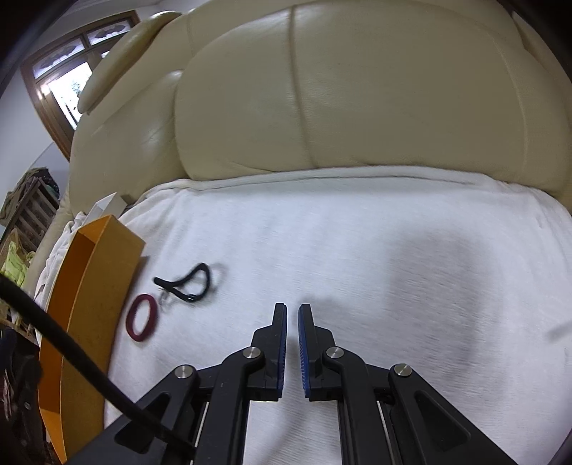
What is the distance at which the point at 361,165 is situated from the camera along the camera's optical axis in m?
0.206

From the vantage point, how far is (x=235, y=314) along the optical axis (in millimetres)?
150

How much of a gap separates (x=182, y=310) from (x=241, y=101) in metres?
0.235

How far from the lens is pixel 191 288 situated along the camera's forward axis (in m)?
0.177

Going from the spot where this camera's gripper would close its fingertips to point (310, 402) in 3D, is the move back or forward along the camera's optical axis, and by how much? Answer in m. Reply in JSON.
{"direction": "back", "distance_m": 0.026}

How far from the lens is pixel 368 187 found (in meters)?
0.195

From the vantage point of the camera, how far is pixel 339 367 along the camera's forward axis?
0.072m

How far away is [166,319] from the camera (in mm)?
163

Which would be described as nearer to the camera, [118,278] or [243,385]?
[243,385]

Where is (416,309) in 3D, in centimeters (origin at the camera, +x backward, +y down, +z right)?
(-11.8, 3.6, 7.9)

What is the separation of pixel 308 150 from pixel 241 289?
0.507 ft

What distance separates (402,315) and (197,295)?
0.151m

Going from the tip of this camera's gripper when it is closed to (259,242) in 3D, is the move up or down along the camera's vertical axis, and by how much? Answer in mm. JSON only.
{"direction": "up", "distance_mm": 45}

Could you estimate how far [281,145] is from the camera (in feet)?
0.720

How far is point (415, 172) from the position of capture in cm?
18.6

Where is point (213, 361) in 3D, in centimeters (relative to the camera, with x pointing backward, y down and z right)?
(-13.2, 7.5, -5.3)

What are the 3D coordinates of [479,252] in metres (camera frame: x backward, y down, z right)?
(-0.122, 0.000, 0.146)

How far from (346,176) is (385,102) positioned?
3.55 inches

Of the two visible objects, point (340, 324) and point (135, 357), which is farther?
point (135, 357)

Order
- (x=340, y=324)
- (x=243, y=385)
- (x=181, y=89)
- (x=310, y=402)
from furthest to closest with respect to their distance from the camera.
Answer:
(x=181, y=89) > (x=340, y=324) > (x=310, y=402) > (x=243, y=385)

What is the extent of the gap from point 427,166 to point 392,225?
92 millimetres

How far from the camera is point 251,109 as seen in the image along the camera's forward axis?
0.212m

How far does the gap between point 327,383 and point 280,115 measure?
0.235m

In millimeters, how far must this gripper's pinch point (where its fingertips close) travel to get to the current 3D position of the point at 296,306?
13

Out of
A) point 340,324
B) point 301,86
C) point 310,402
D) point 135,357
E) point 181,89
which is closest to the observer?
point 310,402

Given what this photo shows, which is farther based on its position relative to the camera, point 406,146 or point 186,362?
point 406,146

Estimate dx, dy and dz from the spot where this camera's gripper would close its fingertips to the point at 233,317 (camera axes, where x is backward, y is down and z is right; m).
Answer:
(-0.020, 0.010, -0.041)
